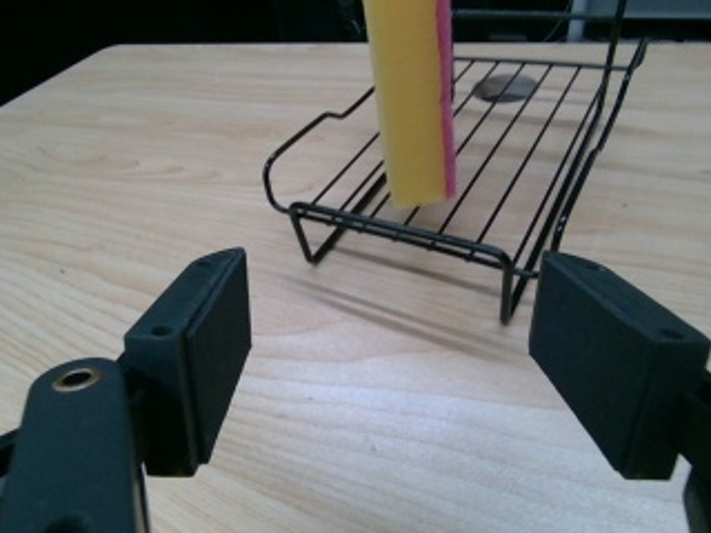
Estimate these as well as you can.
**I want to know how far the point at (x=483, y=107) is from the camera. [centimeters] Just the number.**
35.6

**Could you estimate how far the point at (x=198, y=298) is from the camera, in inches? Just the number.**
3.1

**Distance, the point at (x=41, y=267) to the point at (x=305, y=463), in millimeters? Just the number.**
238

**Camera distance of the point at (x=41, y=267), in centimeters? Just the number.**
31.4

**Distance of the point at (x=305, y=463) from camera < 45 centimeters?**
yes

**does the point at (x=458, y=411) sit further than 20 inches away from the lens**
no

